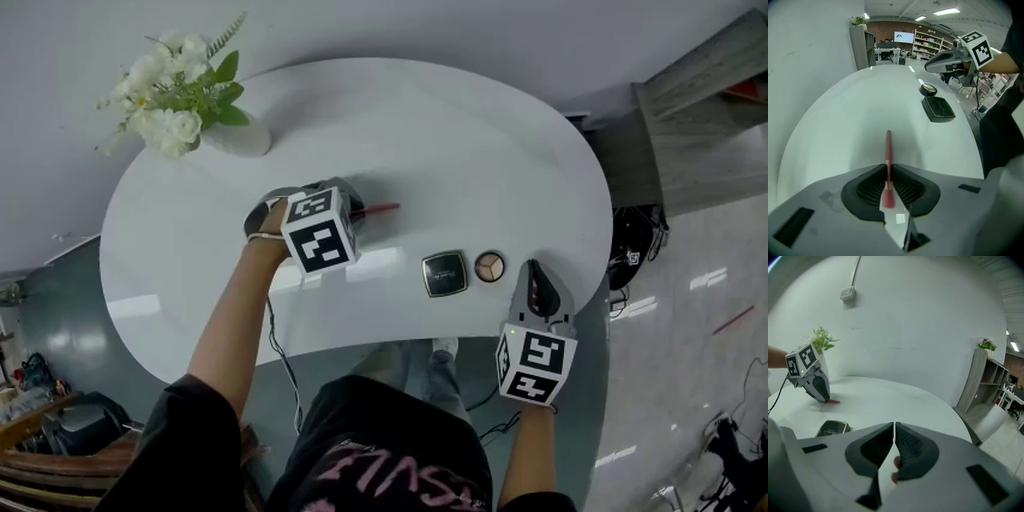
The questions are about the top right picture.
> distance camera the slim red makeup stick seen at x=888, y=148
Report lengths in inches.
5 inches.
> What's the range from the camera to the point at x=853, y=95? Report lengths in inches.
7 inches.
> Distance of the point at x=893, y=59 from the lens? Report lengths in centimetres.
263 centimetres.
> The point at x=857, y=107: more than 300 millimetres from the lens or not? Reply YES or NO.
NO.
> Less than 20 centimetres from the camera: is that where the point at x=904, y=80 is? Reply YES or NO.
NO.
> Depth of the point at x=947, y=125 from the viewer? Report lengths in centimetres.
16 centimetres.
